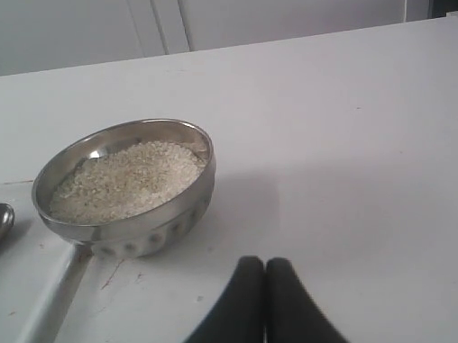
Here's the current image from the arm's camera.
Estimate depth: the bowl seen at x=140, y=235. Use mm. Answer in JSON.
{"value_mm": 315}
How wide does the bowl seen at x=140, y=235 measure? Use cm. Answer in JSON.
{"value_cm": 13}
